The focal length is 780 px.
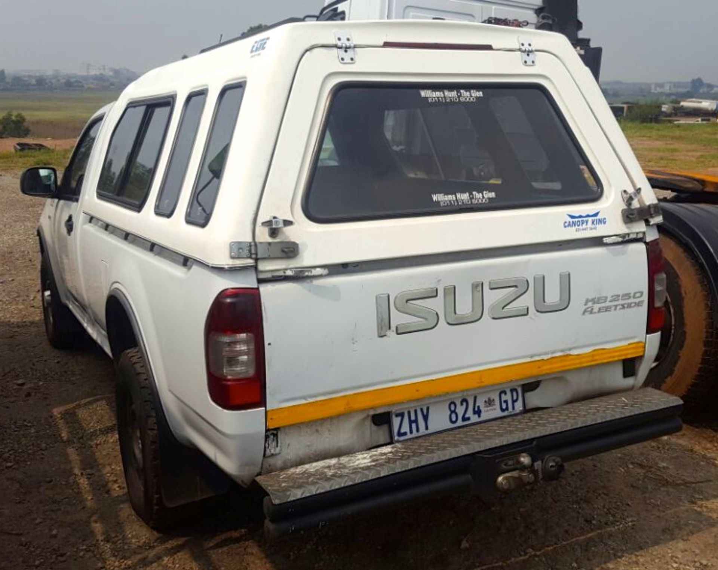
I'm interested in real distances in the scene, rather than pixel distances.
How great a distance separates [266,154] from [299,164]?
123mm

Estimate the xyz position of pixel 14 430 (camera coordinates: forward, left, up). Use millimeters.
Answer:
(4590, 2025, -855)

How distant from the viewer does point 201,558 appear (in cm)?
328

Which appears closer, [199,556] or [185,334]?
[185,334]

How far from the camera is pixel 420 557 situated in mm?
3273

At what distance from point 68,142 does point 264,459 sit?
4855 cm

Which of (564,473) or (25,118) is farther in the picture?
(25,118)

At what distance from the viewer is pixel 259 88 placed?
2676 millimetres

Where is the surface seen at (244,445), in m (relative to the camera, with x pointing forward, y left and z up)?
(2.58, 0.38, -0.53)

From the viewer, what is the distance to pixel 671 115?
191 feet

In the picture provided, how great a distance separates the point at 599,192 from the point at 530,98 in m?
0.48

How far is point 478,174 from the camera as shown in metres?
3.19

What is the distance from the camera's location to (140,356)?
10.9ft

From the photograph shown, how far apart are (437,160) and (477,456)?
120cm

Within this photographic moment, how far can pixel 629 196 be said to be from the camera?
319 centimetres

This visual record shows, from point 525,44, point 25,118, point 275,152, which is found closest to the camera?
point 275,152

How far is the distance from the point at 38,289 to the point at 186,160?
574 centimetres

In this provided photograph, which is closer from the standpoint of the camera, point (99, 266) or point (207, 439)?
point (207, 439)

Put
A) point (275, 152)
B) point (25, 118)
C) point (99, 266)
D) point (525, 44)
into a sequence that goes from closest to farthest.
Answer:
point (275, 152) < point (525, 44) < point (99, 266) < point (25, 118)

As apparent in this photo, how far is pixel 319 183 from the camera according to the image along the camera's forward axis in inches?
108

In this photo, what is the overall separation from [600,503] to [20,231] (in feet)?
33.8

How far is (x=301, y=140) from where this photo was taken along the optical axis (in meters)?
2.70

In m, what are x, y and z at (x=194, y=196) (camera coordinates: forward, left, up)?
(2.89, 0.61, 0.33)
